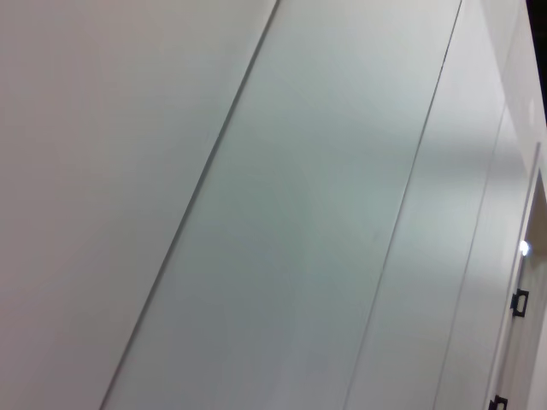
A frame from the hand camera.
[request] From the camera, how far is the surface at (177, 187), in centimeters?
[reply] Depth: 42.5 centimeters.
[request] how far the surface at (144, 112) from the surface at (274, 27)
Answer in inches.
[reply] Looks like 7.0 inches.
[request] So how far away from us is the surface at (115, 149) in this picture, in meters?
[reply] It's 0.373 meters away.
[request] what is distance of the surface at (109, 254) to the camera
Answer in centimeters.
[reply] Around 37.9 centimeters.
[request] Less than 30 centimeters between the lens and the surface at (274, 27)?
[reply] no
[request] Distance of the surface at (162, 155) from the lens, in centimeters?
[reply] About 40.8 centimeters.
